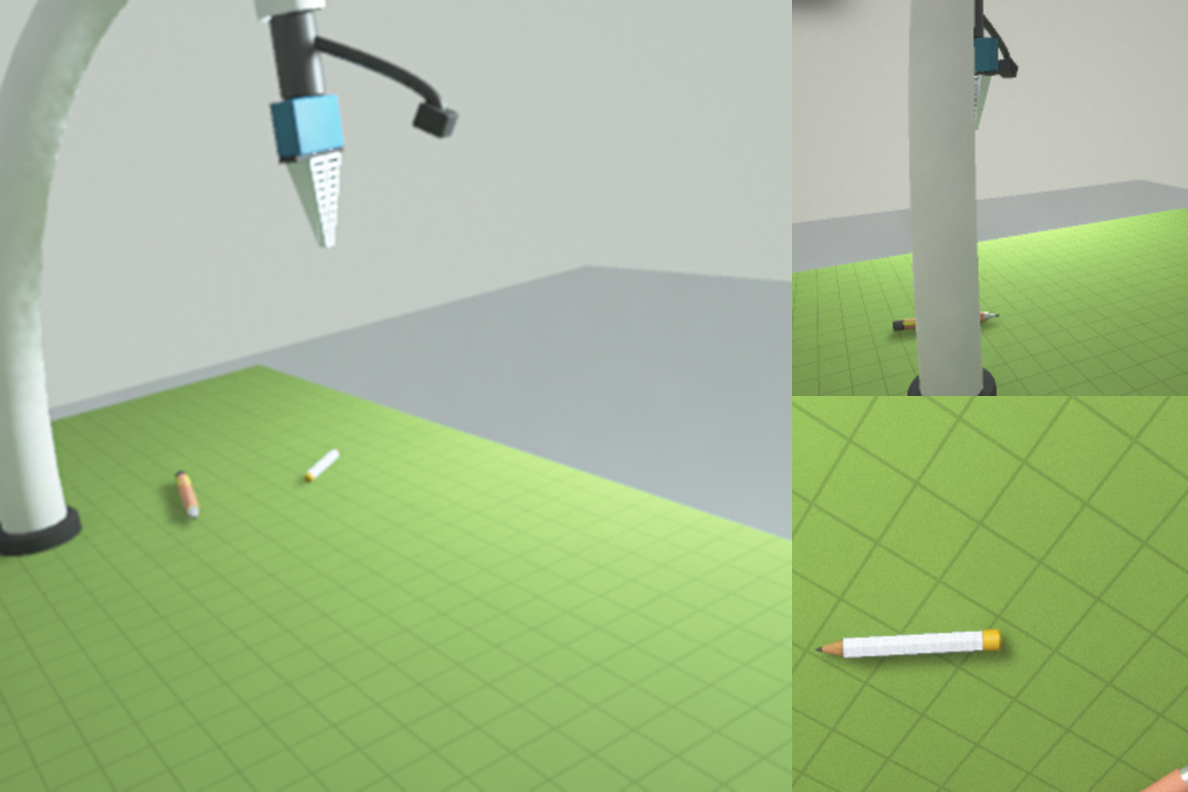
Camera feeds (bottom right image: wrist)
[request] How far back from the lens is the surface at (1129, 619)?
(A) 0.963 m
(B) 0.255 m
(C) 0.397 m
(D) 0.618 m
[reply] C
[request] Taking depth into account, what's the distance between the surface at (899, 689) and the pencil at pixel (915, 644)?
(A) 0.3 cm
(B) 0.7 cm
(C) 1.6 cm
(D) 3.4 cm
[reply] D
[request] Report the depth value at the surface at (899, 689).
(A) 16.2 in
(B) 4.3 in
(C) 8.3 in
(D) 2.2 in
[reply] A
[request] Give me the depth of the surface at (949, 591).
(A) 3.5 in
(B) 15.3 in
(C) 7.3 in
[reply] B
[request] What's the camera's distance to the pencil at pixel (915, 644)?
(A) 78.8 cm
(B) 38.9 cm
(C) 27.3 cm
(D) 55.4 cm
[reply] B
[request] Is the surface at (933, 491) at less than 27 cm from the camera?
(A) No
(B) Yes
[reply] A
